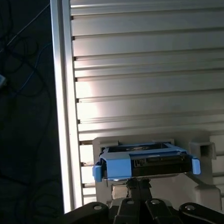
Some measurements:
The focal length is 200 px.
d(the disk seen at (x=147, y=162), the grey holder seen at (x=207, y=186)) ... 82 mm
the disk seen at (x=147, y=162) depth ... 214 mm
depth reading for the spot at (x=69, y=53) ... 378 mm
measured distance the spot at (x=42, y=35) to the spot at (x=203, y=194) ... 1240 mm
